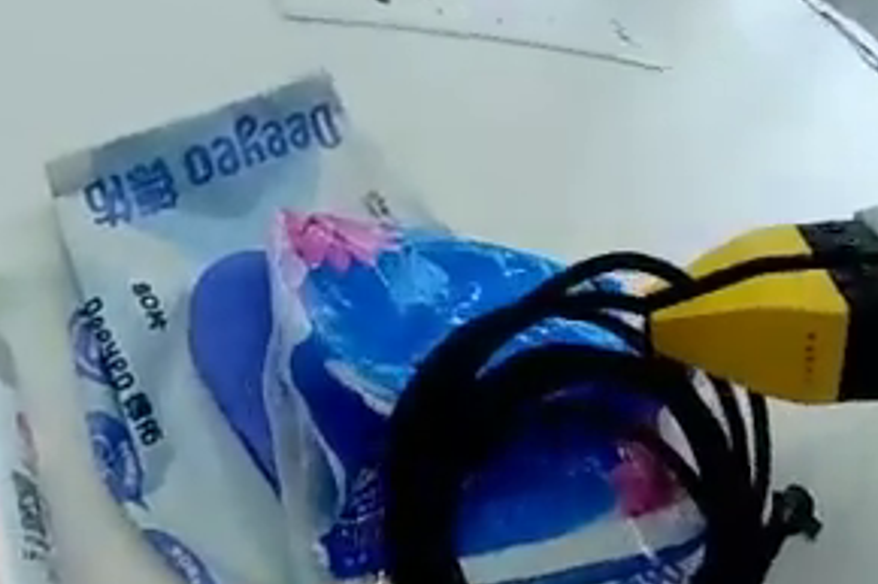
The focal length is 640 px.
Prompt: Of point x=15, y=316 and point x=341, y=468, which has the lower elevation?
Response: point x=15, y=316

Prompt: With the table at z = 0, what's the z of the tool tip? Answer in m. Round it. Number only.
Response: 0.04

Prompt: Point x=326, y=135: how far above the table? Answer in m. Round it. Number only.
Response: 0.02

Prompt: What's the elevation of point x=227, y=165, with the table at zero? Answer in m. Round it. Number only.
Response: 0.02

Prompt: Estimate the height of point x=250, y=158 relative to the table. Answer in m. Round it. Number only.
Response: 0.02

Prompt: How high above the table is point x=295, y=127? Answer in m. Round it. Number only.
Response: 0.02

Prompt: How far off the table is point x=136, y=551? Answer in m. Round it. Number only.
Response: 0.00

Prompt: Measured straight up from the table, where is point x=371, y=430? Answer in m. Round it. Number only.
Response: 0.03

